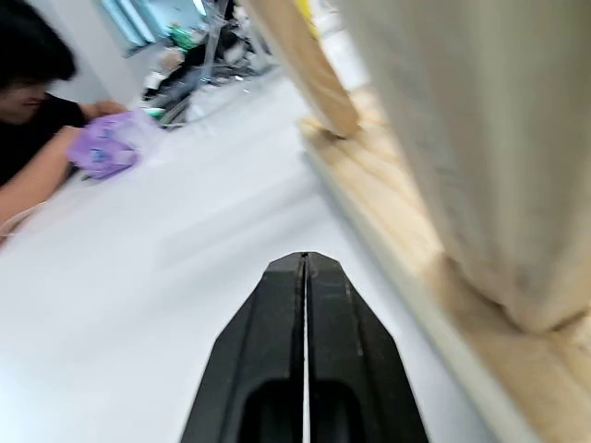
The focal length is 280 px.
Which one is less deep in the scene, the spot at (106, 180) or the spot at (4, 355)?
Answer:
the spot at (4, 355)
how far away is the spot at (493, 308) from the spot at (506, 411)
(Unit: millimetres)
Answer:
27 mm
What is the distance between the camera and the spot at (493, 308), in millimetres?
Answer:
82 mm
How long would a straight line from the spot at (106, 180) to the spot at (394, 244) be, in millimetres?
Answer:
528 mm
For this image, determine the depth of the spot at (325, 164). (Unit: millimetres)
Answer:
193 mm
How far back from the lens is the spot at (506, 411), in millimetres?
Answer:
72 mm
